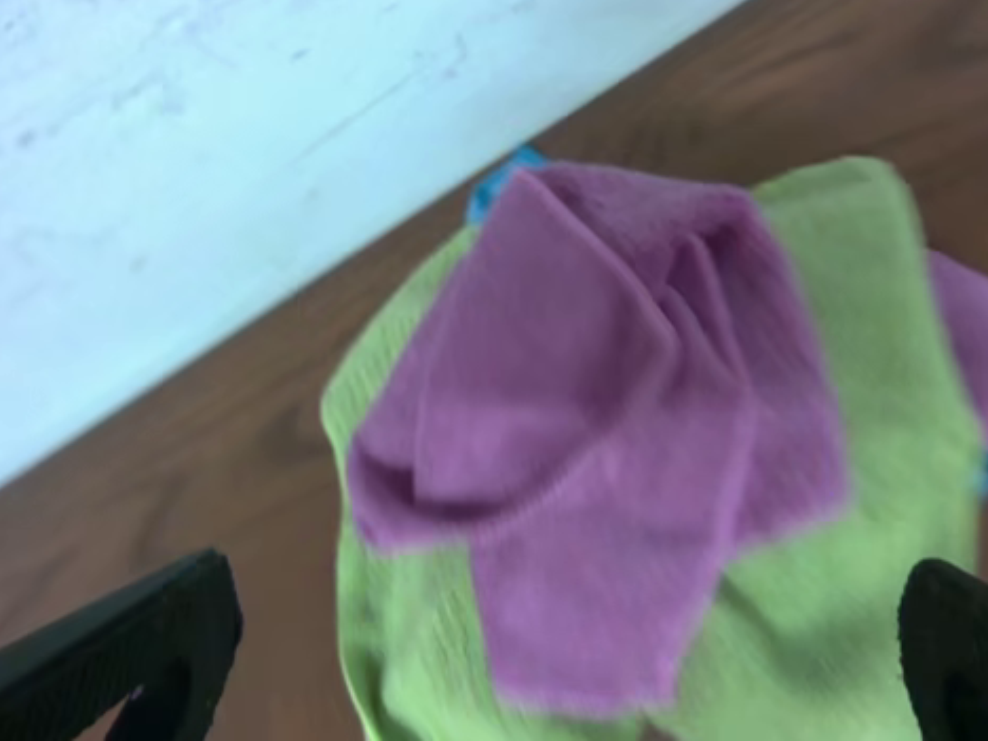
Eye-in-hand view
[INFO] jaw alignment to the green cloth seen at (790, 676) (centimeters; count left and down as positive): (-7.5, 11.8)
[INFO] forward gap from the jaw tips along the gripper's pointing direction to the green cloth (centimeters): 9.0
